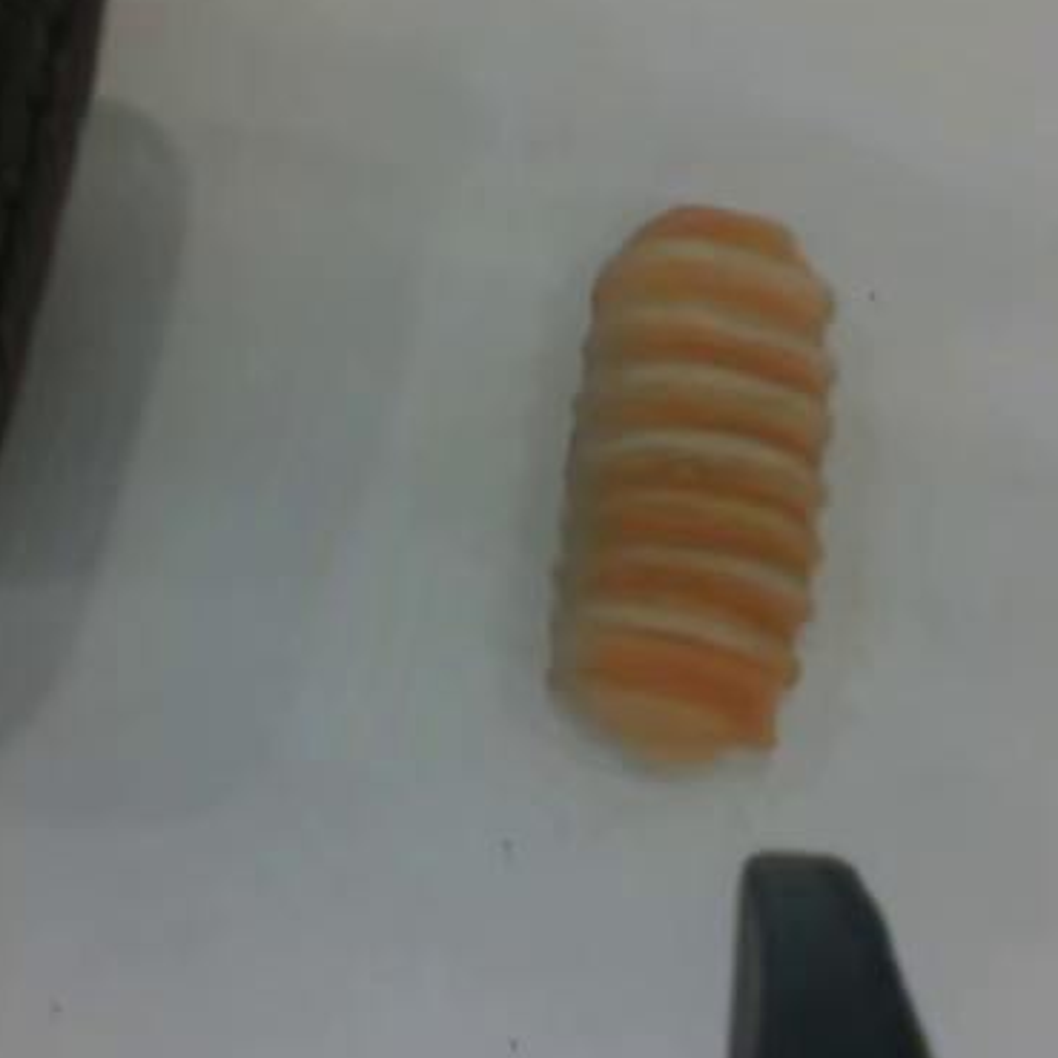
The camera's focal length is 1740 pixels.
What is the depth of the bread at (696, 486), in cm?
42.5
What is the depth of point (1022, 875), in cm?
41.7
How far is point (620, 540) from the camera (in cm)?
41.1
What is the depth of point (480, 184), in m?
0.50
